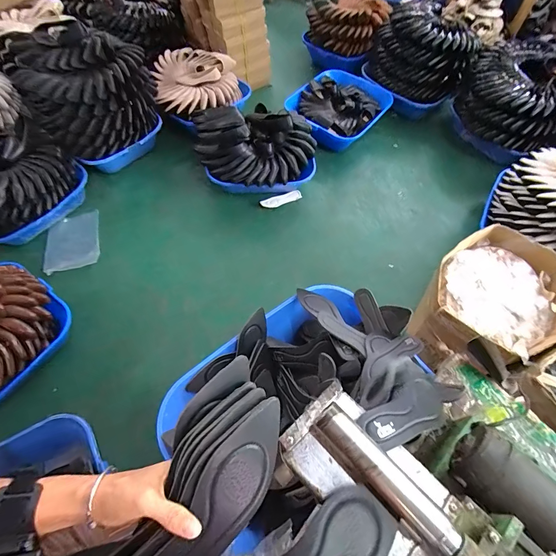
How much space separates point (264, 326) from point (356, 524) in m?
0.493

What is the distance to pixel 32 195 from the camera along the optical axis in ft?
5.000

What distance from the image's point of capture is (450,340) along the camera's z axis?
104.8 cm

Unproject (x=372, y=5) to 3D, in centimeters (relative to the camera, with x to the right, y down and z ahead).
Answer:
(57.9, -166.4, 196.1)

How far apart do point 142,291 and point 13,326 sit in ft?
1.731

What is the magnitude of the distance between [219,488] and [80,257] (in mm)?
1554

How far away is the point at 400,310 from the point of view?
2.452 feet

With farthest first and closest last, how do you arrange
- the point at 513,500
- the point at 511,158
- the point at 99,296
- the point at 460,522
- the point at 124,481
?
the point at 511,158 → the point at 99,296 → the point at 513,500 → the point at 460,522 → the point at 124,481

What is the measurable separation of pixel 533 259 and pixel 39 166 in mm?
2102

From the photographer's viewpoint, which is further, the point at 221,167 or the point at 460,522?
the point at 221,167

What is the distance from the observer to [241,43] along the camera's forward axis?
6.185 ft

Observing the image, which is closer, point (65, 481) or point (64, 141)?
point (65, 481)

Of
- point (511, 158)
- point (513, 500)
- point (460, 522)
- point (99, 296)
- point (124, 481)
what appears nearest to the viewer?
point (124, 481)

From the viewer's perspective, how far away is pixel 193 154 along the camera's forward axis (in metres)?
1.827

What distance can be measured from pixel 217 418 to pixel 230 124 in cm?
152.9

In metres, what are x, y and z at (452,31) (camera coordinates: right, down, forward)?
(0.900, -1.270, 1.653)

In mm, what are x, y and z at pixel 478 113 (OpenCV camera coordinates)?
(1065, -873, 1704)

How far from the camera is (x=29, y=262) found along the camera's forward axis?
66.31 inches

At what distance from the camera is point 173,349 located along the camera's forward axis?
4.764ft

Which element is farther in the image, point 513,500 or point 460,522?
point 513,500

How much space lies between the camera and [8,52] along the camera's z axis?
1.761m

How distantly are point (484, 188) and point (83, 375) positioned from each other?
2265 millimetres

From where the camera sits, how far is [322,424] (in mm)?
390
